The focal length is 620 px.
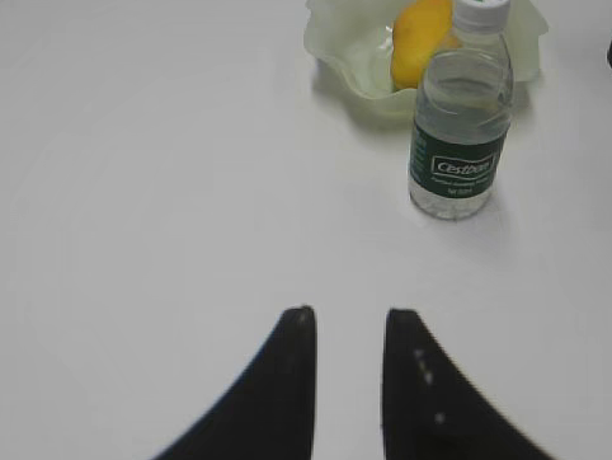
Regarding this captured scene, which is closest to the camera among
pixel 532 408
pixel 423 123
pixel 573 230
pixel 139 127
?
pixel 532 408

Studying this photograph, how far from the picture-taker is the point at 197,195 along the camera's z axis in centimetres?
48.1

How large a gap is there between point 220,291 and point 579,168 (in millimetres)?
294

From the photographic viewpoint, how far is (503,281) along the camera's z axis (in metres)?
0.422

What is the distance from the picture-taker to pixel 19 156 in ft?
1.685

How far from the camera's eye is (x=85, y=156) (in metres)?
0.511

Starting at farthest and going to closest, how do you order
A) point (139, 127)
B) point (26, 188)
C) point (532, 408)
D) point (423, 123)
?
point (139, 127)
point (26, 188)
point (423, 123)
point (532, 408)

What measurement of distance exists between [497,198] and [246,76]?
0.254 metres

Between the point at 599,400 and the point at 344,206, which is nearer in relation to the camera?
the point at 599,400

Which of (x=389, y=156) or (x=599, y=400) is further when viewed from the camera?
(x=389, y=156)

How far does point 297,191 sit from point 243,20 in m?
0.245

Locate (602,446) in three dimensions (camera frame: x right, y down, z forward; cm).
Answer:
(16.5, 12.0, 35.1)

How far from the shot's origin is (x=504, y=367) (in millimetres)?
383

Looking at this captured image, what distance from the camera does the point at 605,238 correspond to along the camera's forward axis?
442mm

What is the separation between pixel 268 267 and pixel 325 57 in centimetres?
19.1

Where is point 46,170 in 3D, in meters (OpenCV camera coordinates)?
(-0.204, -0.047, 0.503)

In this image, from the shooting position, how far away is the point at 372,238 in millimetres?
449

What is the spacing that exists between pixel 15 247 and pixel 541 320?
1.190 feet

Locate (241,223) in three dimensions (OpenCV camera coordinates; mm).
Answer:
(-47, -5, 462)

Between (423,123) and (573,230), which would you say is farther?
(573,230)

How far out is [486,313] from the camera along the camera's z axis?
0.407 meters

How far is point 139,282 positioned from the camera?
1.417 ft

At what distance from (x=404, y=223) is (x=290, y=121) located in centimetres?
14.4
